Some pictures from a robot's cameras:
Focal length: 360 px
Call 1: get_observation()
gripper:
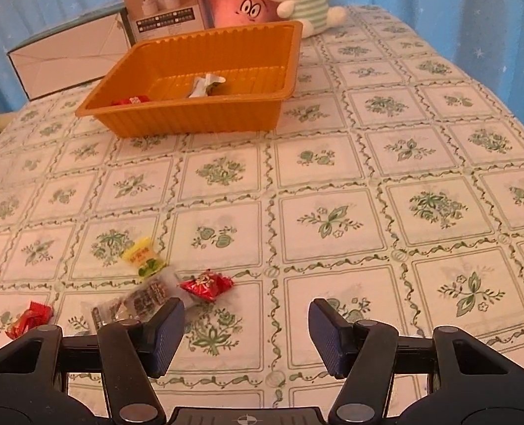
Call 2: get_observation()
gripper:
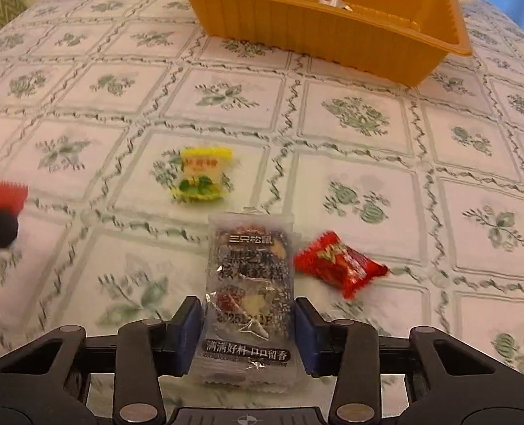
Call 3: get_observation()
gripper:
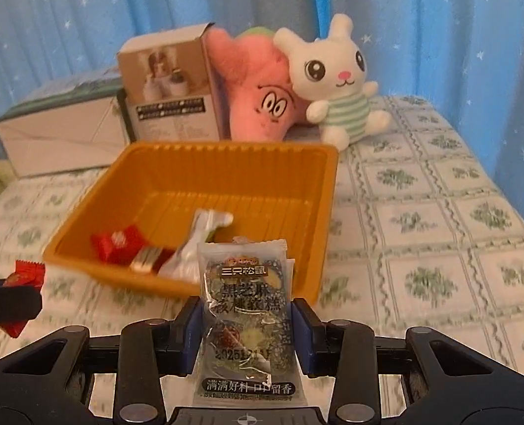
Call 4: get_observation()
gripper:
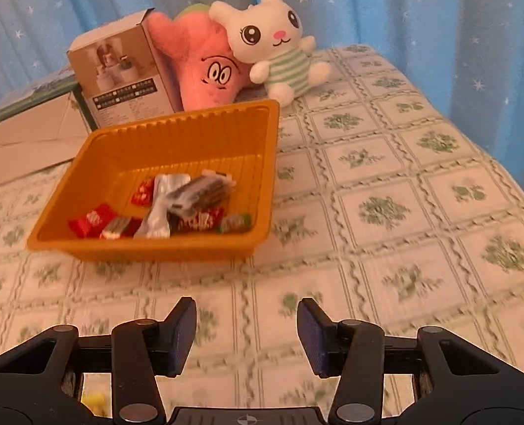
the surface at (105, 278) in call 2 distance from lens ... 17.8 cm
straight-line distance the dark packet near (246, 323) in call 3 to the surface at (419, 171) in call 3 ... 41.6 cm
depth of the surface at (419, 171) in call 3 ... 47.0 cm
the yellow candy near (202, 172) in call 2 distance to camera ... 21.2 cm
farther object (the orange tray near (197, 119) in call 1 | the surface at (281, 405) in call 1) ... the orange tray near (197, 119) in call 1
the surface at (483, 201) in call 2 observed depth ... 22.5 cm
